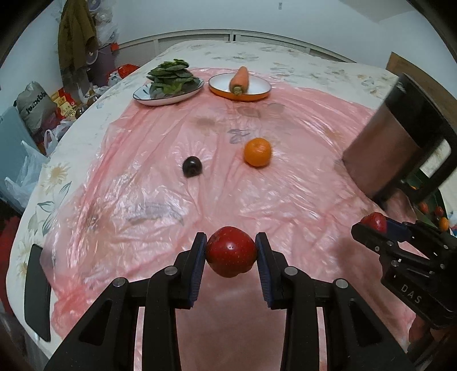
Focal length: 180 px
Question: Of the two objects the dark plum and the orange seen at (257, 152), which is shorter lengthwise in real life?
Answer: the dark plum

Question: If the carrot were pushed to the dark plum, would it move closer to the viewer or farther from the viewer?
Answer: closer

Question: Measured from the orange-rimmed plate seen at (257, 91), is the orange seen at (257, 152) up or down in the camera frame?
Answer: down

